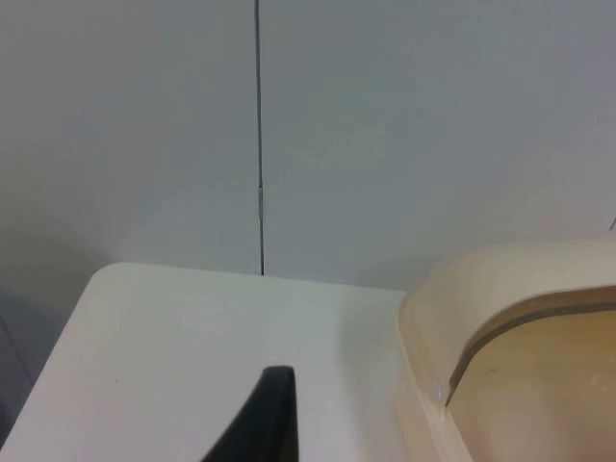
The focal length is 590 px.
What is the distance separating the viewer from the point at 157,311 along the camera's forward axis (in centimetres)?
71.8

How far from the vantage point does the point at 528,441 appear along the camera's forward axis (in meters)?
0.615

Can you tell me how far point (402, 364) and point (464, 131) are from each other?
0.807 ft

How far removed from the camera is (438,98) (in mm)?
581

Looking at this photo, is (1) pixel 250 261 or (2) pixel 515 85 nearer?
(2) pixel 515 85

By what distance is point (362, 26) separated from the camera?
53.9 cm

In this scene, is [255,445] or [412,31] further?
[412,31]

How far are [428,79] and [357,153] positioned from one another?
0.108 metres

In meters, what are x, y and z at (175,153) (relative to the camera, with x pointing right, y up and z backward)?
(-0.151, 0.098, -0.654)

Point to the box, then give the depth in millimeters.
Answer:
[509,355], 684 millimeters

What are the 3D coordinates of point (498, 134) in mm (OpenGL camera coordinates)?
(189, 109, -602)

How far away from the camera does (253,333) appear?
0.700 m

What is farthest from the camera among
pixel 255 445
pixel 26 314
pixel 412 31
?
pixel 26 314

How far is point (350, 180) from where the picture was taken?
0.658 meters

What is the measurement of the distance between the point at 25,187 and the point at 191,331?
26.1 cm

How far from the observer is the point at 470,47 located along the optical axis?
1.784ft

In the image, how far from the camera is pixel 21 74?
1.984ft

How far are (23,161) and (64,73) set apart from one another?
0.137 metres
